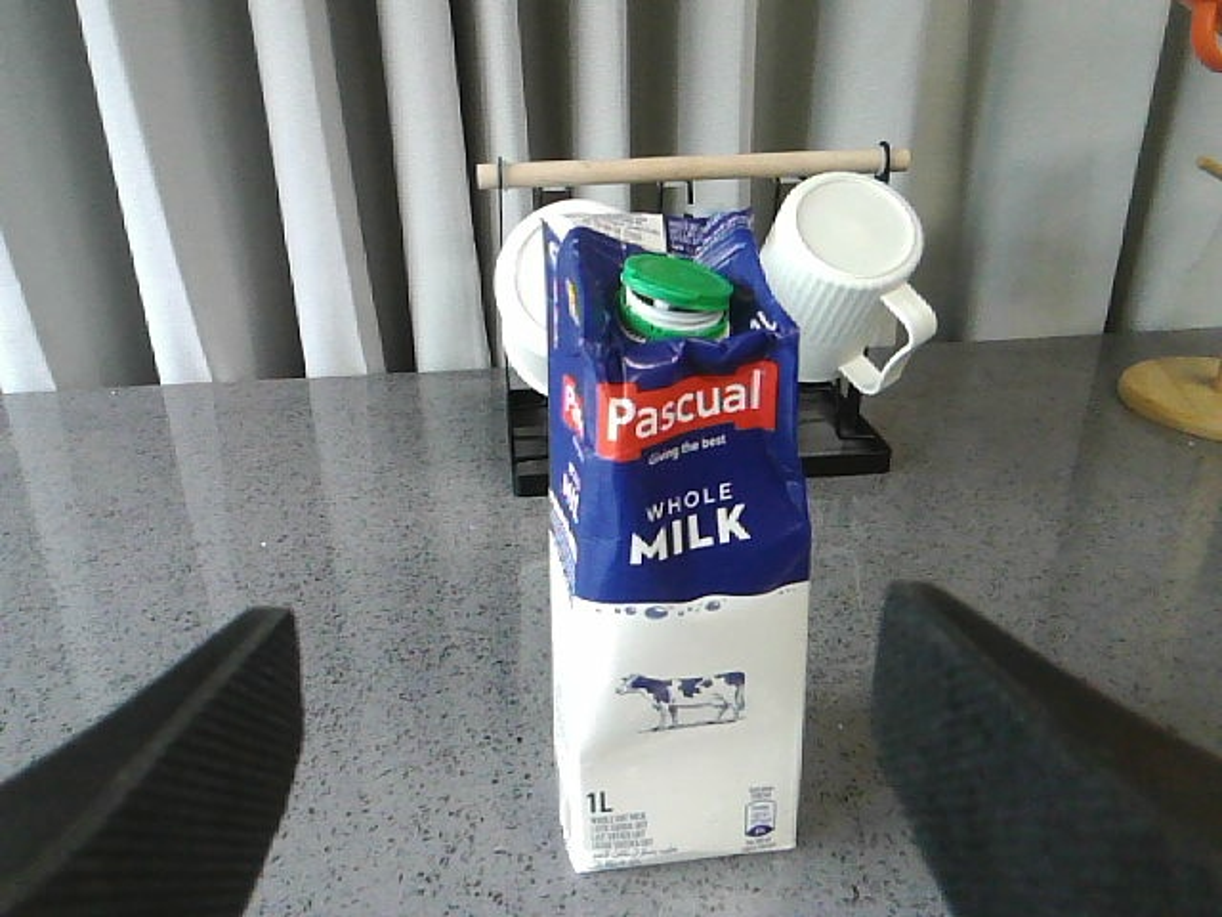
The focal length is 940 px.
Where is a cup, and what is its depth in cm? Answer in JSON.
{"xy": [842, 247], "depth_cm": 48.1}
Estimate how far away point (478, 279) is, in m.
0.70
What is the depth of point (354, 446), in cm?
60.3
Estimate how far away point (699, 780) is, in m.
0.29
